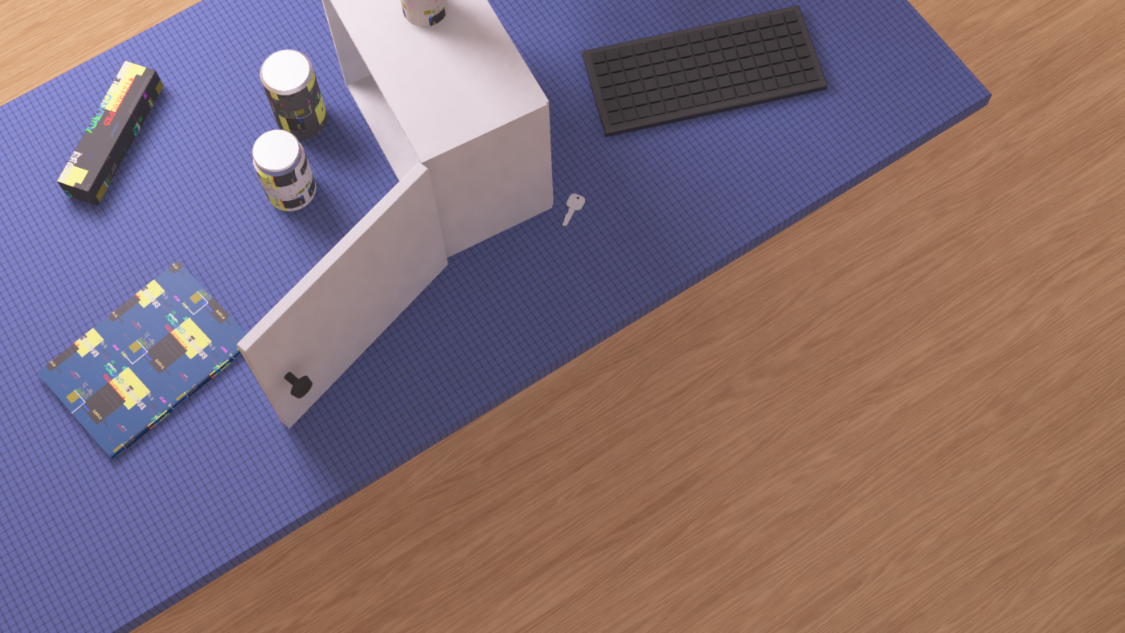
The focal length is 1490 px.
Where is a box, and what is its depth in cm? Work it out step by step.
Location: (110, 133)
Endpoints: (74, 198), (146, 67)
Size in the image = √((146 − 74)² + (198 − 67)²) = 149 px
True size ≈ 19.8 cm
Depth = focal length × true size / size in the image = 1490 × 19.8 / 149 = 198.0 cm
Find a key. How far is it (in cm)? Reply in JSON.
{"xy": [573, 206], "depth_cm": 190.5}
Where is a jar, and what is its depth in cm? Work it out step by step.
Location: (284, 170)
Endpoints: (260, 180), (307, 160)
Size in the image = √((307 − 260)² + (180 − 160)²) = 51 px
True size ≈ 6.2 cm
Depth = focal length × true size / size in the image = 1490 × 6.2 / 51 = 181.1 cm
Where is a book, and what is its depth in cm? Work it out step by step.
Location: (145, 359)
Endpoints: (74, 416), (215, 300)
Size in the image = √((215 − 74)² + (416 − 300)²) = 183 px
True size ≈ 21.7 cm
Depth = focal length × true size / size in the image = 1490 × 21.7 / 183 = 176.7 cm
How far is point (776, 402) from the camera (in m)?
2.52
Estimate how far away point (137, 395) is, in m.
1.80
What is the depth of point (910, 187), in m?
2.67
